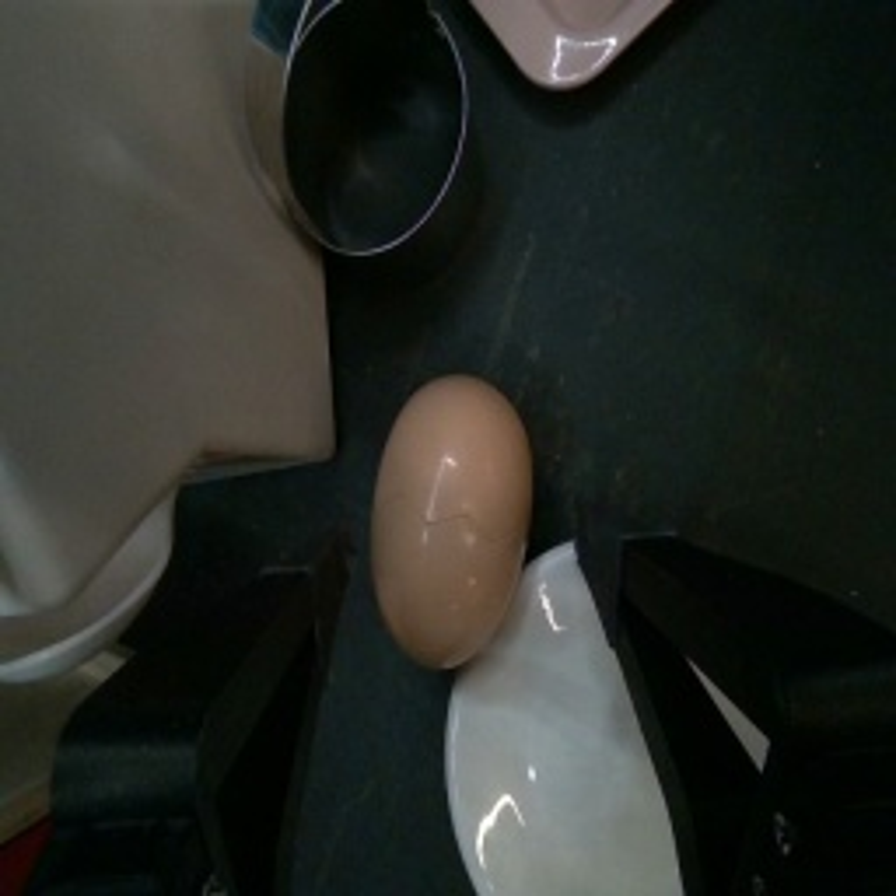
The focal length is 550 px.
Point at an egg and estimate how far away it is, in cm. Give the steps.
Pixel: (449, 523)
Edges: (372, 521), (530, 521)
Apparent span = 530 - 372 = 158 px
True span ≈ 4.5 cm
Depth = focal length × true span / apparent span = 550 × 4.5 / 158 = 15.7 cm
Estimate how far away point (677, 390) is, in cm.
17.9
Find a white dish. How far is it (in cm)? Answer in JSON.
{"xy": [593, 754], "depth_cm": 16.4}
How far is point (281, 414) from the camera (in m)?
0.161
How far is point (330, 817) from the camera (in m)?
0.192
